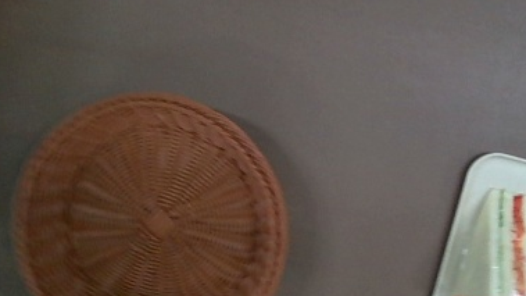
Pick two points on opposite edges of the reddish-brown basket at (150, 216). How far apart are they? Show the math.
Physical span ≈ 29.0 cm
Edges: (16, 237), (286, 221)
Apparent span = sqrt((286 - 16)^2 + (237 - 221)^2) = 270 px
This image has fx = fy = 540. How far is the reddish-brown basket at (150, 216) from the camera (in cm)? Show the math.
Distance from the camera = focal length * physical span / apparent span = 540 * 29.0 / 270 = 58.0 cm
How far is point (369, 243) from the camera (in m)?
0.62
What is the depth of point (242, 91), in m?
0.61
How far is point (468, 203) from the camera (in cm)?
61.5
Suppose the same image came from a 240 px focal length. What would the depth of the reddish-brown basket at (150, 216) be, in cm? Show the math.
Distance from the camera = focal length * physical span / apparent span = 240 * 29.0 / 270 = 25.8 cm
